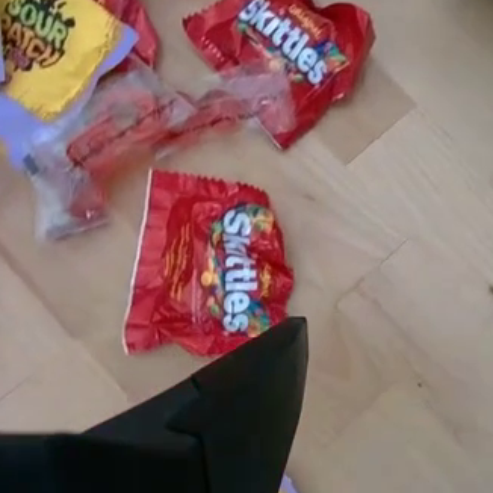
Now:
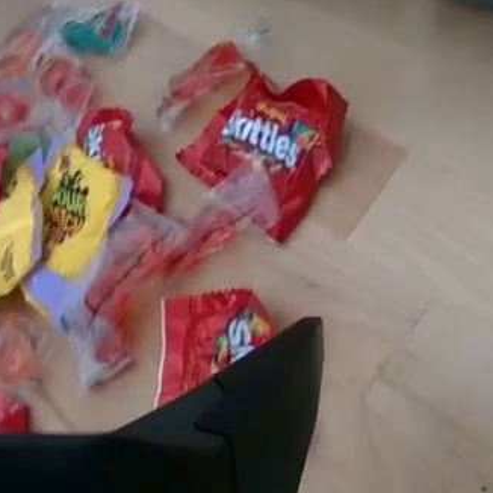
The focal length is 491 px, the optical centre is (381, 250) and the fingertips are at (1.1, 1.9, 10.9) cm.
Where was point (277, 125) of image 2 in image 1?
[308, 36]
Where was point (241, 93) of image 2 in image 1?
out of view
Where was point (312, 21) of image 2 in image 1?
out of view
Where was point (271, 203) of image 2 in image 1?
[286, 110]
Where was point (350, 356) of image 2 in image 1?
[332, 265]
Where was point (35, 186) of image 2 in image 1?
out of view
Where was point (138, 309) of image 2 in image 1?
[120, 170]
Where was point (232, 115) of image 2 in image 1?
[252, 1]
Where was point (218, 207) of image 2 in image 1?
[229, 96]
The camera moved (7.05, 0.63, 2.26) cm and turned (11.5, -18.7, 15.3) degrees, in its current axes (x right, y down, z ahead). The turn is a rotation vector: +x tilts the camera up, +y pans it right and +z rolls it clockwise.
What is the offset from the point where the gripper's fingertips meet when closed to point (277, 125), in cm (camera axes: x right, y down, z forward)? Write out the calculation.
In image 1: (308, 36)
Lens distortion: small
With the camera's turn undone = (308, 36) rotated by (-11.5, 18.7, -15.3) degrees = (430, 150)
Shift in x = 430 - 277 = 153 px
Pixels from centre = 430 - 381 = 49 px
Depth = (focal length * move right - pixels from centre * move ahead) / shift = (491 * 7.05 - 49 * 2.26) / 153 = (3461.55 - 110.74) / 153 = 3350.81 / 153 = 21.9 cm
Right of the camera = (x - centre x) * depth / focal length = (277 - 381) * 21.9 / 491 = -4.6 cm
Down from the camera = (y - centre y) * depth / focal length = (125 - 250) * 21.9 / 491 = -5.6 cm
Offset = (right, down, depth) - fingertips = (-4.6, -5.6, 21.9) - (1.1, 1.9, 10.9) = (-5.7, -7.5, 11.0) cm
Between the fingers? no
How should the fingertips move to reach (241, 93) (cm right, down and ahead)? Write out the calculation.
In image 1: out of view, so can't triangulate
Estimated depth ≈ 24.5 cm
Right of the camera = (x - centre x) * depth / focal length = (241 - 381) * 24.5 / 491 = -7.0 cm
Down from the camera = (y - centre y) * depth / focal length = (93 - 250) * 24.5 / 491 = -7.8 cm
Offset = (right, down, depth) - fingertips = (-7.0, -7.8, 24.5) - (1.1, 1.9, 10.9) = (-8.1, -9.7, 13.6) cm
Between the fingers? no
